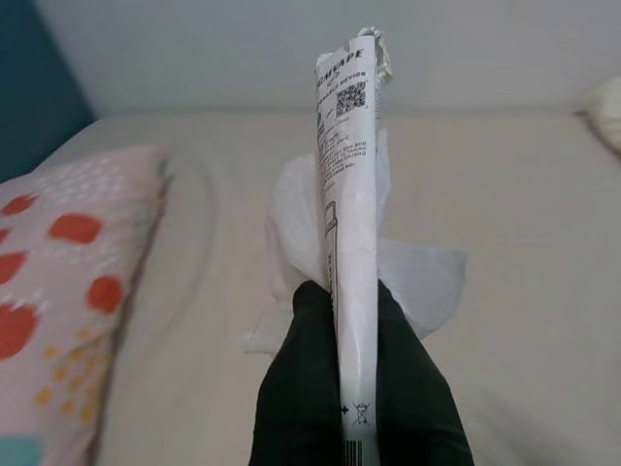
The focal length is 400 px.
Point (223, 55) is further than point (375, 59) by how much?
Around 80.3 cm deeper.
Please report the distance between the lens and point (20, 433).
Roughly 35.3 cm from the viewpoint.
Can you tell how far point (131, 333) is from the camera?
The camera is 53.6 cm from point (131, 333).
